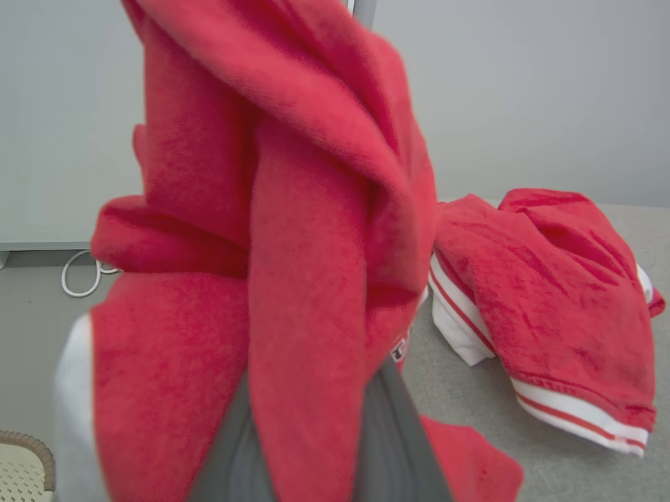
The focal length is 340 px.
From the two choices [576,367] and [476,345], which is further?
[476,345]

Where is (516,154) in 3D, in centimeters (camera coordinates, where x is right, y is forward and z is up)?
(40.2, 76.2, 21.5)

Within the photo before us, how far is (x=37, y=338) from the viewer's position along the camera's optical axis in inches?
23.04

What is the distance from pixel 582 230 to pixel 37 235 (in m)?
0.893

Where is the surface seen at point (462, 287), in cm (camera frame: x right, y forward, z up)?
(8.4, 22.7, -2.4)

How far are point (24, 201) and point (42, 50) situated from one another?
29.0cm

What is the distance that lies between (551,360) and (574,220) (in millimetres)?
118

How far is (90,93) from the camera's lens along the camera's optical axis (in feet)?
1.774

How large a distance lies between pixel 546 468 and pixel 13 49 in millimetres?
799

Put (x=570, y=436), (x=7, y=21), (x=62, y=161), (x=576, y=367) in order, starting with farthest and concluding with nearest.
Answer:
1. (x=62, y=161)
2. (x=7, y=21)
3. (x=570, y=436)
4. (x=576, y=367)

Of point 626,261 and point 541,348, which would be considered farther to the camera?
point 626,261

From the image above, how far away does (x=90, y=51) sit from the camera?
0.506m

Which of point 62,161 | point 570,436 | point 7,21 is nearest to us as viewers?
point 570,436

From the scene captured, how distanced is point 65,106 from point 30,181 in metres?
0.173

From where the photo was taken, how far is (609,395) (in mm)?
167

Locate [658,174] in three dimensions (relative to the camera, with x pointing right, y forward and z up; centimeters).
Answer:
(83.9, 87.2, 19.8)

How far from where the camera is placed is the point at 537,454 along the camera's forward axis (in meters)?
0.184

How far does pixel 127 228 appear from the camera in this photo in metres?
0.086

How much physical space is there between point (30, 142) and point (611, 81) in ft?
3.687

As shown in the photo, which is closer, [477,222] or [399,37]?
[477,222]

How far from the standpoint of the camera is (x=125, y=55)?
20.46 inches

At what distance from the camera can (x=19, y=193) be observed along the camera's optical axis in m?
0.610

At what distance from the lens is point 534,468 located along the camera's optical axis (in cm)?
17.9
